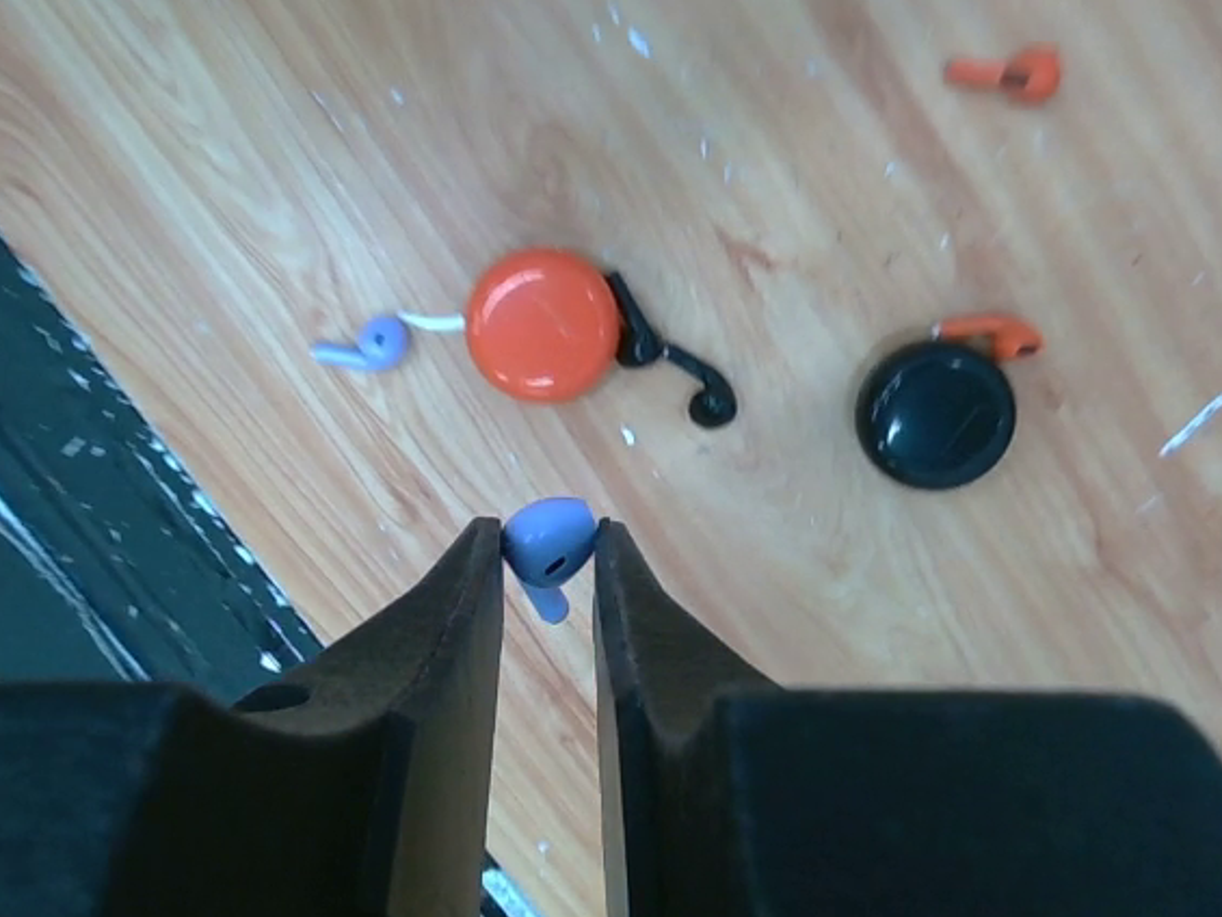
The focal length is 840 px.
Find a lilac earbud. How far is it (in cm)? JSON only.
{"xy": [552, 535], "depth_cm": 13.6}
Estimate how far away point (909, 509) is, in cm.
28.7
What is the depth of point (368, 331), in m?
0.277
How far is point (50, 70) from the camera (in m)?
0.275
